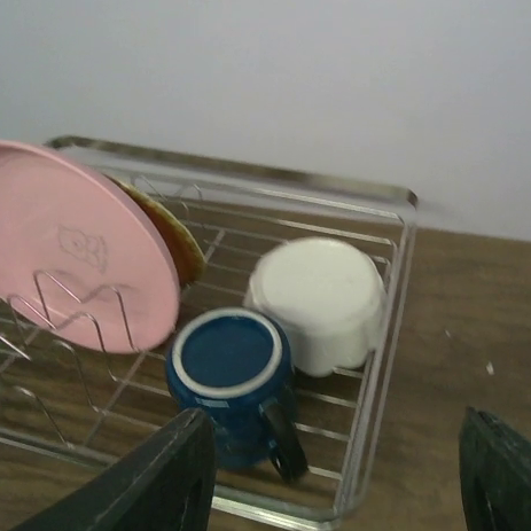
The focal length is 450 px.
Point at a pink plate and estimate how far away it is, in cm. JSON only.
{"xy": [68, 241], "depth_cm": 36.5}
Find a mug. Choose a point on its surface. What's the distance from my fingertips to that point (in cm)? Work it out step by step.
Where the fingertips would meet: pixel (337, 436), depth ≈ 9.5 cm
Mug: pixel (227, 367), depth ≈ 28.7 cm
Forward = object depth − fingertip depth = 28.7 − 9.5 = 19.2 cm
Right of the fingertips ≈ -6.7 cm
Down from the fingertips ≈ 2.5 cm
Total distance = √(forward² + right² + down²) = √(19.2² + (-6.7)² + 2.5²) = 20.5 cm
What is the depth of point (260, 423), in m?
0.289
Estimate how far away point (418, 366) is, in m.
0.424
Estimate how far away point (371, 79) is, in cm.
43.9
